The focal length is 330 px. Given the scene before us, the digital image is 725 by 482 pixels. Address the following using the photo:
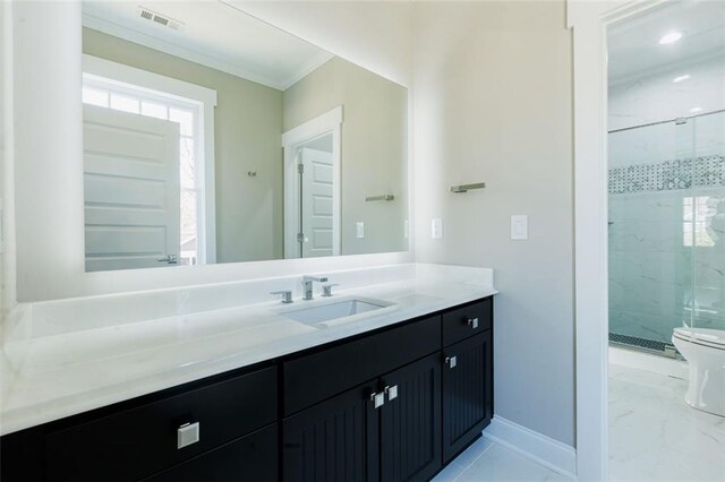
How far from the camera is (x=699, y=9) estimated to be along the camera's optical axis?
2076 millimetres

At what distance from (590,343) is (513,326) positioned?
0.34m

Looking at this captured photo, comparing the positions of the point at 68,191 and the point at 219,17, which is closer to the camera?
the point at 68,191

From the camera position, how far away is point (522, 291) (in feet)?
5.54

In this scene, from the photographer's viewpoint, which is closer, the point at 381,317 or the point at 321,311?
the point at 381,317

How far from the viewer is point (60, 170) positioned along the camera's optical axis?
1033 mm

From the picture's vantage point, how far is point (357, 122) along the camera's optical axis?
1920 millimetres

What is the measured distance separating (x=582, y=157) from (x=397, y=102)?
1119mm

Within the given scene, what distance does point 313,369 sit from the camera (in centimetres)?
96

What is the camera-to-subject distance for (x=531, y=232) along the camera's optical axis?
165 centimetres

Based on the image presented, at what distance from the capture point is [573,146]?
4.95 ft

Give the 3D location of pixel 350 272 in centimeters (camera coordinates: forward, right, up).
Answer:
(175, -6, -16)

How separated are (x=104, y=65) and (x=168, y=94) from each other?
0.64ft

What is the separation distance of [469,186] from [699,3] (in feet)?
6.16

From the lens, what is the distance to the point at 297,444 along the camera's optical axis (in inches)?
36.1

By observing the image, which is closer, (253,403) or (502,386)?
(253,403)

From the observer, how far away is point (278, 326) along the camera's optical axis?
1045mm

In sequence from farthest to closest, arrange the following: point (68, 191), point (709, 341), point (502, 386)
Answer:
1. point (709, 341)
2. point (502, 386)
3. point (68, 191)

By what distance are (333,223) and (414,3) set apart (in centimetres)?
160

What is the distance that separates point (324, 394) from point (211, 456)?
13.0 inches

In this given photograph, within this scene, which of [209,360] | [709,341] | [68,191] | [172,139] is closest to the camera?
[209,360]

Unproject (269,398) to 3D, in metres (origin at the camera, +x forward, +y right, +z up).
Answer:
(0.86, -0.24, -0.41)

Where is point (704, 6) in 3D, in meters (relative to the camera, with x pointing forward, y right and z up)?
(2.05, 2.12, 1.46)
